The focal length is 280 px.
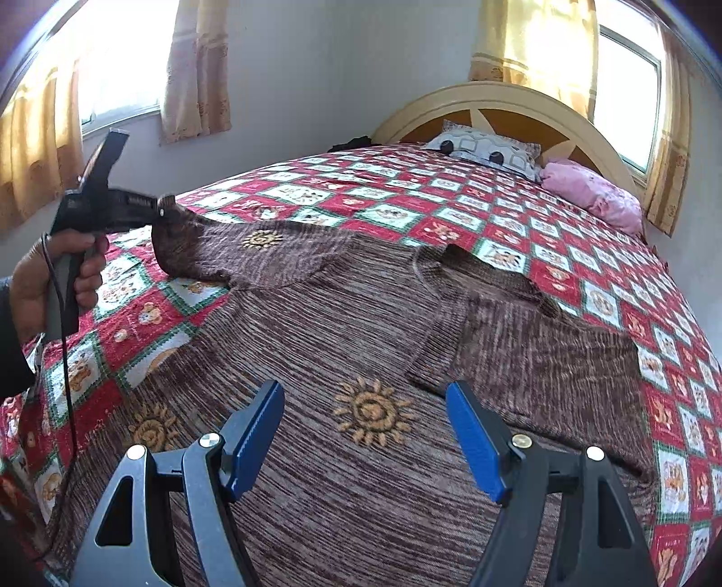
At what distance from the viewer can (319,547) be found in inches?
4.15

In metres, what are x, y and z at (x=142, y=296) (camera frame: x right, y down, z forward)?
(-0.255, -0.018, 0.246)

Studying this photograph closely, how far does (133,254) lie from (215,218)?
0.160 metres

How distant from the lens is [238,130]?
1.210 m

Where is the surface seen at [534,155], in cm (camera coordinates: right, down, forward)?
(92.1, -84.3, 111.8)

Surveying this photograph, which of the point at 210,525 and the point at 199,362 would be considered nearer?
the point at 210,525

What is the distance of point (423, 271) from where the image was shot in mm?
304

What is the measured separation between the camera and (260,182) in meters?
0.571

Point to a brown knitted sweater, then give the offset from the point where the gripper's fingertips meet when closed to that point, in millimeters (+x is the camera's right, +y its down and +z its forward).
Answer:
(343, 325), offset (-18, -24, 109)

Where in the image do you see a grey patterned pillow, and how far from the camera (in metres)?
[483,147], 1.119 metres

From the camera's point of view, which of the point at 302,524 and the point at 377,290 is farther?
the point at 377,290

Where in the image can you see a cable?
(68, 375)

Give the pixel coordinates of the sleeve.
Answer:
[235, 253]

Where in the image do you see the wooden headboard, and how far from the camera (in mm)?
(510,102), 1072 mm

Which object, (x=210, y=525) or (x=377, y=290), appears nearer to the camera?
(x=210, y=525)

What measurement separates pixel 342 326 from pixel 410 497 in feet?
0.485

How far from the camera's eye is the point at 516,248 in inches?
15.56

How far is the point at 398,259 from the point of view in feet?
1.057

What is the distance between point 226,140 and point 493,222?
1.458 metres

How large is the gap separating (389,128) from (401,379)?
186.4 cm

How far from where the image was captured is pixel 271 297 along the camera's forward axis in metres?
0.257

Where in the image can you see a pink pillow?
(591, 192)

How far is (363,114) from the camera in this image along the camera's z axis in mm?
1600
